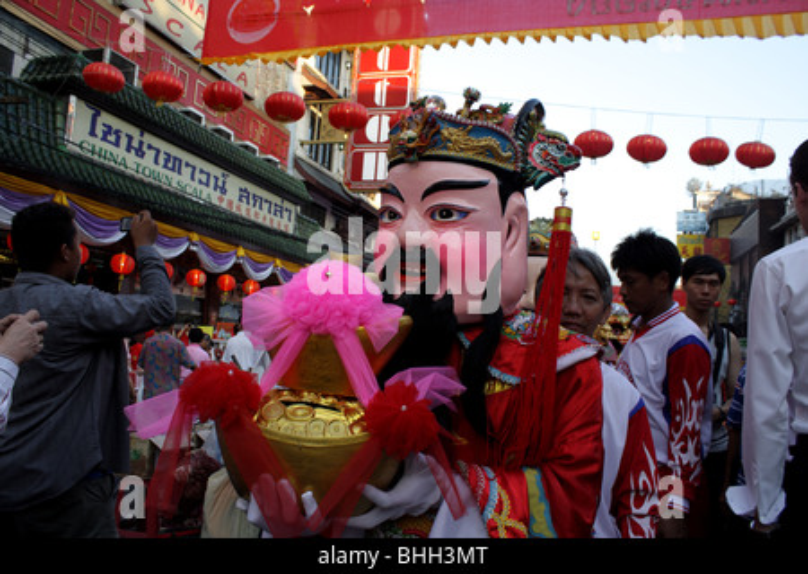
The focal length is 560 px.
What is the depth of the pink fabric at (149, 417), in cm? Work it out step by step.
Opposite edges: (125, 414), (178, 396)
Physical span: about 15.2 cm
Span in pixels = sqrt((178 - 125)^2 + (414 - 396)^2) = 56 px
Distance from the camera = focal length * physical span / span in pixels = 560 * 15.2 / 56 = 152.0 cm
